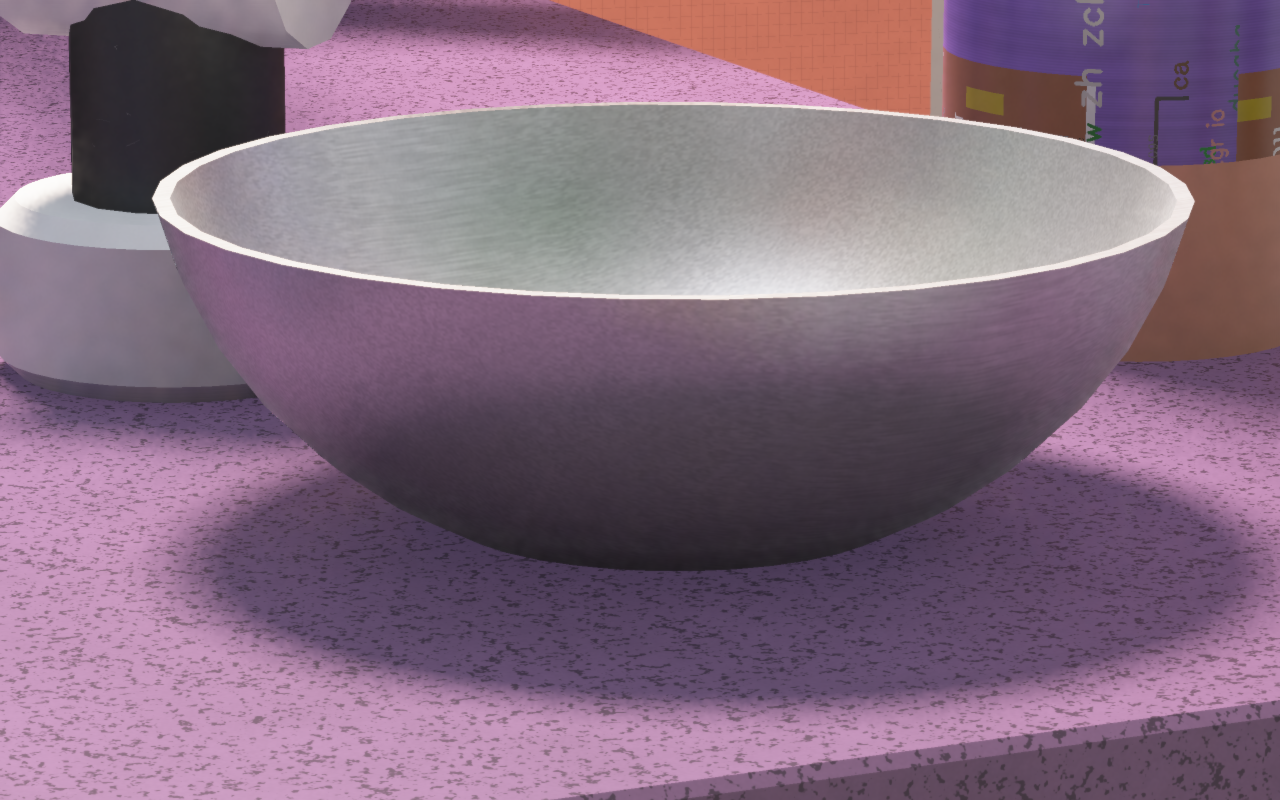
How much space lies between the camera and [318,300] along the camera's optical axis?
0.86 metres

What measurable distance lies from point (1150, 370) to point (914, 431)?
0.638 feet

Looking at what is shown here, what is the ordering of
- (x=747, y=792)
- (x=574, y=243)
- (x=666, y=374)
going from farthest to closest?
(x=574, y=243) → (x=666, y=374) → (x=747, y=792)

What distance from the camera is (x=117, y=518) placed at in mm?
929

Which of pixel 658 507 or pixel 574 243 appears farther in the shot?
pixel 574 243

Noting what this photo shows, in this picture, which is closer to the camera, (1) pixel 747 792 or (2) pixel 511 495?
(1) pixel 747 792

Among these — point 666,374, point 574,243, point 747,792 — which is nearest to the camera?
point 747,792

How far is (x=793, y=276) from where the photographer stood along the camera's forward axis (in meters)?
1.00

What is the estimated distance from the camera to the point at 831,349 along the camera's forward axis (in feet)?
2.76

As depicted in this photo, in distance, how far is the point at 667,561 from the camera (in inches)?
34.95

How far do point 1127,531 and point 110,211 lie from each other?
222 mm

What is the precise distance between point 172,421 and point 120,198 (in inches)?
1.94

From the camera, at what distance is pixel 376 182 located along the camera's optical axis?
98.5 cm

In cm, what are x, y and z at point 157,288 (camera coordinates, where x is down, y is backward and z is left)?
(-2.1, -100.7, 9.3)

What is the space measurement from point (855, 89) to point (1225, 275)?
9.264 ft

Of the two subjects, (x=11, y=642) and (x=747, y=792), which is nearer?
(x=747, y=792)

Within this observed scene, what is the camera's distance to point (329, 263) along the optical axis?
0.97 metres

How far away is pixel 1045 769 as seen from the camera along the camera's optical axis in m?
0.80

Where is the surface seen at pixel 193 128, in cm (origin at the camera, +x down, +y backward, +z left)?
(-5.3, -101.6, 8.6)

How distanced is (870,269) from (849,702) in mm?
187

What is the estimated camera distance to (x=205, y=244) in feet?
2.88

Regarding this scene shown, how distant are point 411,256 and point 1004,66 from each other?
0.458 ft

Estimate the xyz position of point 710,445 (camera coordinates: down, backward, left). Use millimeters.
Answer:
(7, -850, -11)
